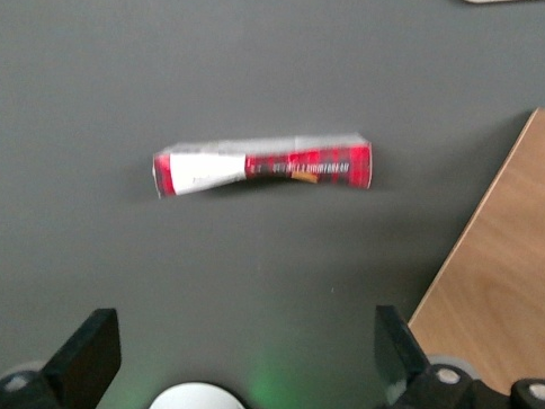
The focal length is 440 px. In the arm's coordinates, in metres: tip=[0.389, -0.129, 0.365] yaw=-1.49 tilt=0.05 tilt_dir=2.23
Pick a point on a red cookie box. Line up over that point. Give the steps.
Red cookie box: pixel (262, 168)
Spot straight below the gripper: (272, 174)
Error right in the picture ≈ -0.010 m
Error up in the picture ≈ 0.006 m
Picture right, in the arm's axes = (cos(yaw), sin(yaw)) = (cos(-1.49), sin(-1.49)) = (0.081, -0.997)
Picture up, in the arm's axes = (-sin(yaw), cos(yaw)) = (0.997, 0.081)
Move = error right · picture right + error up · picture up = -0.010 · (0.081, -0.997) + 0.006 · (0.997, 0.081) = (0.005, 0.010) m
Goal = tip + move = (0.389, -0.129) + (0.005, 0.010) = (0.394, -0.119) m
Length of the move = √(0.005² + 0.010²) = 0.011 m
Lined up already (within 0.02 m)? 0.011 < 0.02, so yes
